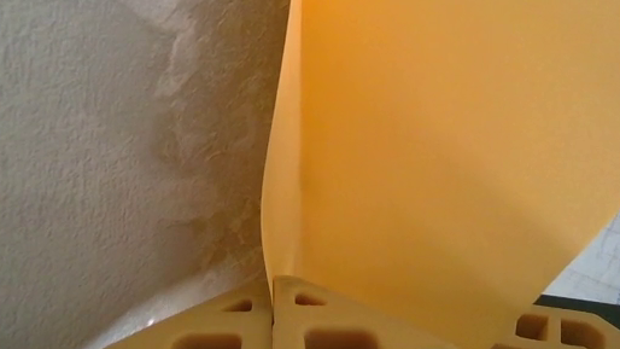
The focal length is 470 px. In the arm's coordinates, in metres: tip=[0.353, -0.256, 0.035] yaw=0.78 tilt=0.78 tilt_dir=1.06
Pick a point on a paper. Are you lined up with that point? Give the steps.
Paper: pixel (466, 124)
Spot straight below the gripper: (218, 265)
Gap right in the picture ≈ 0.044 m
Gap up in the picture ≈ 0.031 m
Picture right, in the arm's axes = (cos(yaw), sin(yaw)) = (cos(0.78), sin(0.78)) = (0.711, 0.703)
Picture up, in the arm's axes = (-sin(yaw), cos(yaw)) = (-0.703, 0.711)
Move = gap right * picture right + gap up * picture up = 0.044 * (0.711, 0.703) + 0.031 * (-0.703, 0.711) = (0.009, 0.053) m
Target = tip + move = (0.353, -0.256) + (0.009, 0.053) = (0.362, -0.203) m
Length of the move = sqrt(0.009^2 + 0.053^2) = 0.054 m
Lined up (within 0.02 m)? 0.054 >= 0.02, so no
